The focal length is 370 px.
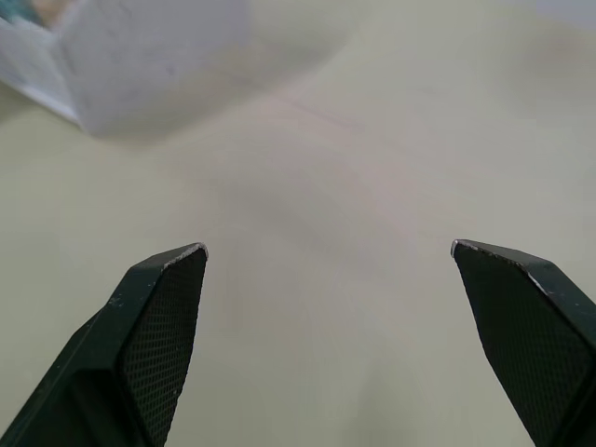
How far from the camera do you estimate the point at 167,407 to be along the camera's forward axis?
71mm

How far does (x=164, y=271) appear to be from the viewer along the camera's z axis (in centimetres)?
7.3

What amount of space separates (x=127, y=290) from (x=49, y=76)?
233 millimetres

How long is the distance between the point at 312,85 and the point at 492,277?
10.76 inches

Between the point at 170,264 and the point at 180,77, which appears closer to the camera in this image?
the point at 170,264

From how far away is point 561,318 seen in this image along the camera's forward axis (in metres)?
0.06

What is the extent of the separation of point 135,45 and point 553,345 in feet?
0.95

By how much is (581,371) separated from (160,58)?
0.31m

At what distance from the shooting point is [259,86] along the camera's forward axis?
31.3 cm

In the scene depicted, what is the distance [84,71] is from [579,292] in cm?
27.6

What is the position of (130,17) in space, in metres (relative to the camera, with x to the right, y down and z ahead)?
(-0.113, -0.135, 0.243)

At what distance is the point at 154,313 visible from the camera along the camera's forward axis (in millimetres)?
66

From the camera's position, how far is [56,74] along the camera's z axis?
224 mm

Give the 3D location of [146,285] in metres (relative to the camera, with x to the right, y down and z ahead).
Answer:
(-0.029, 0.012, 0.068)

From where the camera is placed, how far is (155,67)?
28.3cm

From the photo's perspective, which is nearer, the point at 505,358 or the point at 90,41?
the point at 505,358

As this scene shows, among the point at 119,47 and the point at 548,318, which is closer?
the point at 548,318

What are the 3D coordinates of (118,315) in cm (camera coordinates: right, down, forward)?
(-3.1, 1.6, 6.2)

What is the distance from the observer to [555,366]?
0.205 feet

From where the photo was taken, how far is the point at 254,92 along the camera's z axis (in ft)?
1.00

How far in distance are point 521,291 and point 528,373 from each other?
1.6 centimetres

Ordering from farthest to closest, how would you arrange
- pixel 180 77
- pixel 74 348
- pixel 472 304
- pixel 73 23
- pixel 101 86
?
pixel 180 77, pixel 101 86, pixel 73 23, pixel 472 304, pixel 74 348

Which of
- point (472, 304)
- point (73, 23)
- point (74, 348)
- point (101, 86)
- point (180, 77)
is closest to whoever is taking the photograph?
point (74, 348)
